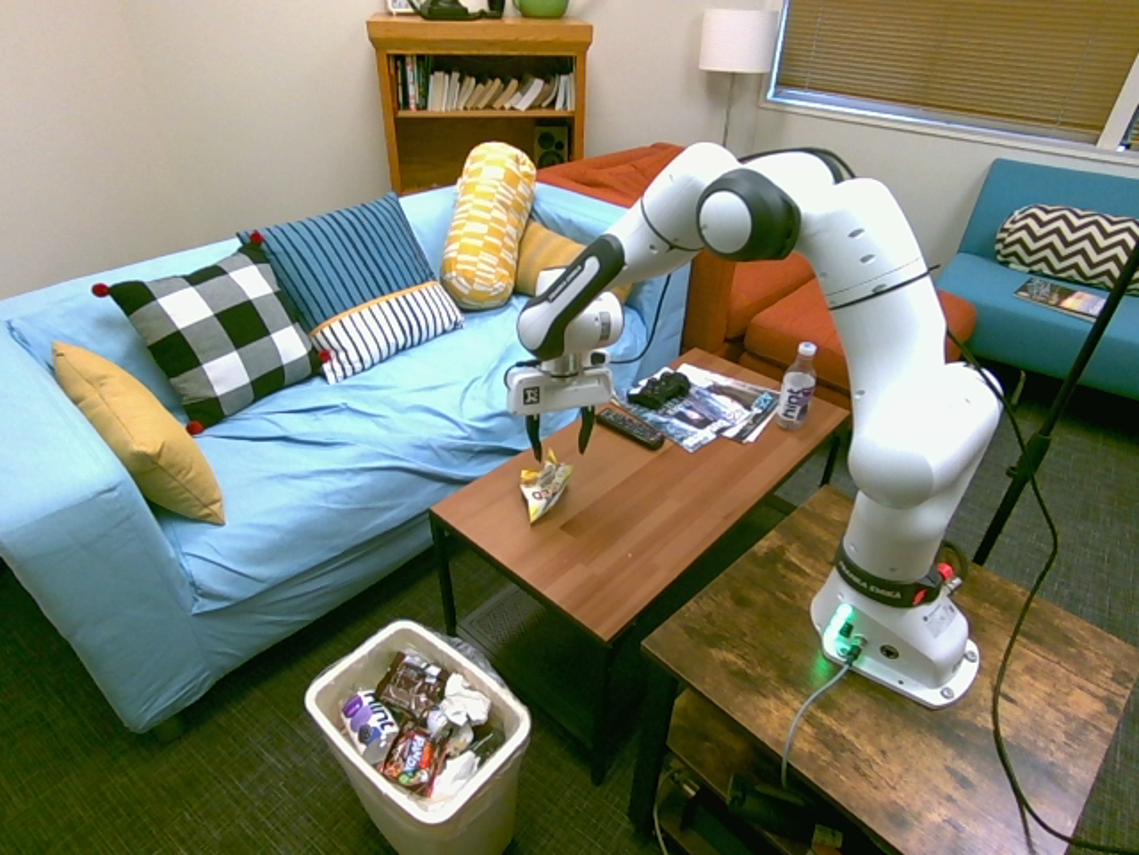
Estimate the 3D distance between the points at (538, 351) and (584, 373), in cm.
18.7
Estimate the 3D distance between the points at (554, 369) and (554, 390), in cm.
4.9
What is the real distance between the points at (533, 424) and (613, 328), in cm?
24.5
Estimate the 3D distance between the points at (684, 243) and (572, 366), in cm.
35.8
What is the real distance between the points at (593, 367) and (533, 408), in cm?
13.1
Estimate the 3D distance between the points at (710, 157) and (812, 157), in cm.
11.8
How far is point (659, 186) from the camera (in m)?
0.908
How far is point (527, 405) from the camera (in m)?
1.241
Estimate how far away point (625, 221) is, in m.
0.957
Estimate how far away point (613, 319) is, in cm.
112.8
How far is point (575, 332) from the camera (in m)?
1.086
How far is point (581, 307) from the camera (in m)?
1.015
